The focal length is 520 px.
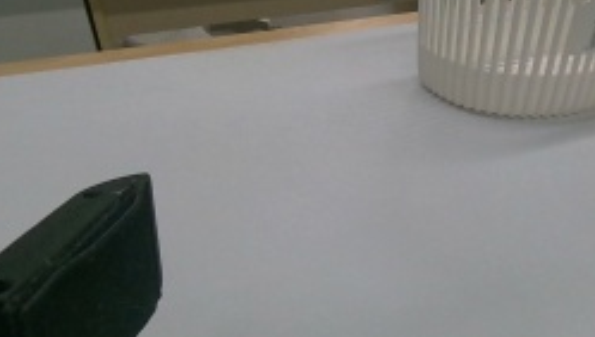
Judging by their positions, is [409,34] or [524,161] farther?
[409,34]

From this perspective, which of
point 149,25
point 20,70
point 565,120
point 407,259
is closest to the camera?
point 407,259

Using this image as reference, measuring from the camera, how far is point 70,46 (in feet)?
4.473

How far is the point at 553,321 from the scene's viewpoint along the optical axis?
0.182 metres

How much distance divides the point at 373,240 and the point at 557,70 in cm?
15.9

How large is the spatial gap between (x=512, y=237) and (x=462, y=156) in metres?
0.070

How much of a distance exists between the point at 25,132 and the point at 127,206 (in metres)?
0.283

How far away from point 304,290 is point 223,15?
137.0 centimetres

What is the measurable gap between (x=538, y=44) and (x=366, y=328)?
0.192 metres

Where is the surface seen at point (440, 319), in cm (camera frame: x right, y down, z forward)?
(5.3, 5.5, 18.7)

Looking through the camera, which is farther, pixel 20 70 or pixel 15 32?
pixel 15 32

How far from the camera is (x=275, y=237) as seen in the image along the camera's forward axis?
0.232 metres

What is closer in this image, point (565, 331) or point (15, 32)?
point (565, 331)

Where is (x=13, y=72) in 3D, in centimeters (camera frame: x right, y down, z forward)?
(-24.6, -8.3, 47.0)

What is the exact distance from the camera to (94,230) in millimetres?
76

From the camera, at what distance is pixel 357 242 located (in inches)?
8.91

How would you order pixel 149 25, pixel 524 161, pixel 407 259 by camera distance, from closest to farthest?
1. pixel 407 259
2. pixel 524 161
3. pixel 149 25

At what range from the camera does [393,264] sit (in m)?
0.213

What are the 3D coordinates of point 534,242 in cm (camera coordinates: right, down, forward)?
(10.3, 3.2, 21.8)

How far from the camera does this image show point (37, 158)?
302mm

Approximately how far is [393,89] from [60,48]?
123.0 centimetres

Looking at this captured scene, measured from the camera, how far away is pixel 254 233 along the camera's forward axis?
23.6 centimetres

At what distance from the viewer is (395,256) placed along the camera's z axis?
0.712 ft
